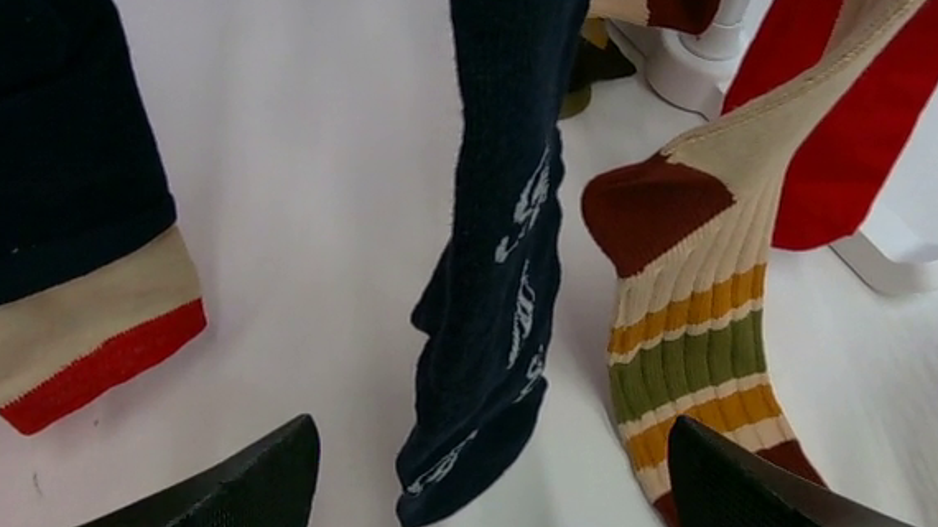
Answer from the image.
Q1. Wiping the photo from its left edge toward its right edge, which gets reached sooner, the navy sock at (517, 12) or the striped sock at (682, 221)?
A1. the navy sock

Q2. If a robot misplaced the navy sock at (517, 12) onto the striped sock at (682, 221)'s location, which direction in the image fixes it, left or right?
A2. left

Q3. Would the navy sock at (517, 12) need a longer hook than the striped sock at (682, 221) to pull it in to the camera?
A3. no

